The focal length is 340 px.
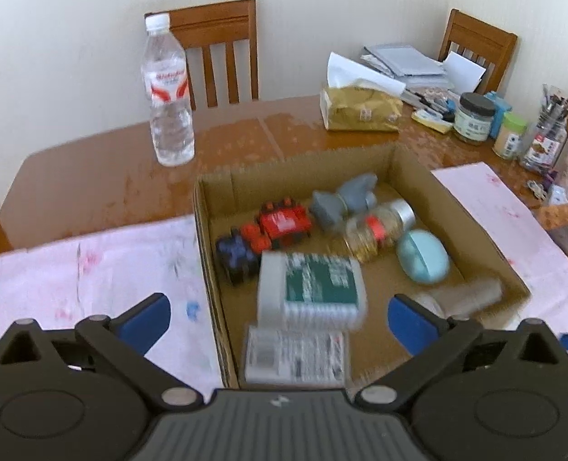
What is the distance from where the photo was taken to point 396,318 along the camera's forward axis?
12.7 centimetres

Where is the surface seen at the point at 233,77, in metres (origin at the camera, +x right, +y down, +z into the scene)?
(-0.181, -0.550, 1.127)

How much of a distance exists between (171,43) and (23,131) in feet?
3.614

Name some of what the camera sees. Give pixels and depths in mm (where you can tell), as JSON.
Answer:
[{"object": "green label", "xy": [312, 291], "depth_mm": 250}, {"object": "water bottle", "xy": [167, 91]}, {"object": "pale blue oval case", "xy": [423, 257], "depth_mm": 304}, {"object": "gold tissue pack", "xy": [360, 107], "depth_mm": 514}, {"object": "open cardboard box", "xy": [455, 202], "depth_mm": 310}, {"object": "red band", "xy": [376, 230]}]

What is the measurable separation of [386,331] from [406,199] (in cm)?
18.4

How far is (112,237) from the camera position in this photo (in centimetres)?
37.0

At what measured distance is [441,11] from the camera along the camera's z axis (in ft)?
3.965

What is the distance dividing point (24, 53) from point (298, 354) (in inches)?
51.58

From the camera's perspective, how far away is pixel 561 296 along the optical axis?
0.994ft

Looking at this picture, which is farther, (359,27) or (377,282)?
(359,27)

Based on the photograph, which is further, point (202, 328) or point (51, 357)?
point (202, 328)

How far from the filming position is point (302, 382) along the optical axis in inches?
9.54

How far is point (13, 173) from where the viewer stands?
43.10 inches

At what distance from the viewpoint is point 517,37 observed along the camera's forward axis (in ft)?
2.937

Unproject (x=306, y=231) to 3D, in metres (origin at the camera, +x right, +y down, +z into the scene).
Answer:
(0.022, 0.001, 0.343)

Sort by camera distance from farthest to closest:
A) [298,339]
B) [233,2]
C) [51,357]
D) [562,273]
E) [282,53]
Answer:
[282,53] > [233,2] > [562,273] > [298,339] > [51,357]

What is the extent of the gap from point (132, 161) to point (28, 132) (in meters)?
0.970

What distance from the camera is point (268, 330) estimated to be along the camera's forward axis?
0.878 ft
